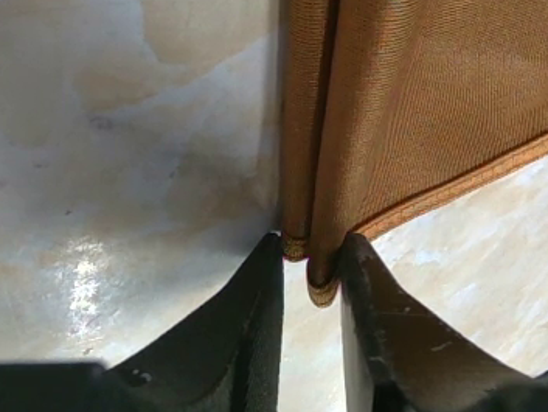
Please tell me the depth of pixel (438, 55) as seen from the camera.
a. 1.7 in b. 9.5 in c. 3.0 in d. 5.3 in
d.
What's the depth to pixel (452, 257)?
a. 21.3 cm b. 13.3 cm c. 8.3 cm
a.
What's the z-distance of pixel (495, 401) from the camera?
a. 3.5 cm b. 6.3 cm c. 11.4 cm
a.
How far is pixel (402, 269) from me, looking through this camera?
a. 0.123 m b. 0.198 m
b.
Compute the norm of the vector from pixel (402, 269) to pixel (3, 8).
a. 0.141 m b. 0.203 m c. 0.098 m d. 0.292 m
a.
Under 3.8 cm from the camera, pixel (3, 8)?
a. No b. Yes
a.
